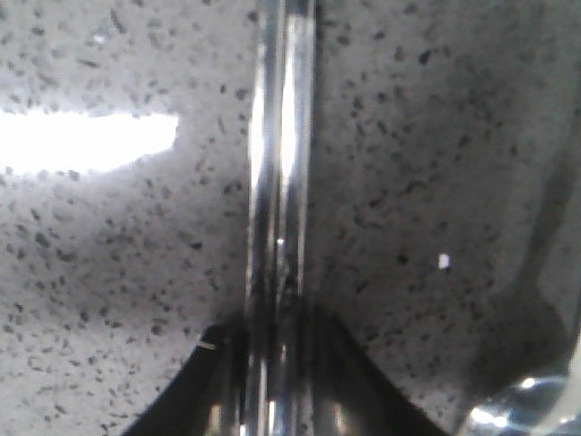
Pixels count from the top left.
- camera range to the surface at x=404, y=290 (mm): 121
- the surface at x=101, y=27 to the surface at x=62, y=83 dist (mm): 12
- estimated depth of the surface at x=111, y=189 (mm): 108
- farthest of the surface at x=298, y=335 and the surface at x=101, y=27: surface at x=298, y=335
- straight-line distance the surface at x=298, y=335 to the surface at x=111, y=189 (mm): 50
- the surface at x=62, y=83 distance to camera (mm): 100
- the surface at x=186, y=103 z distance from camera (mm): 103
